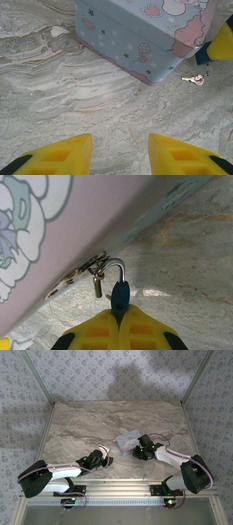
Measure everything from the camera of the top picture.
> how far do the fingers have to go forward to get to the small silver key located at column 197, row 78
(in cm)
11.5
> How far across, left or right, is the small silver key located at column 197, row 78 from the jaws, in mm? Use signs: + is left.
-107
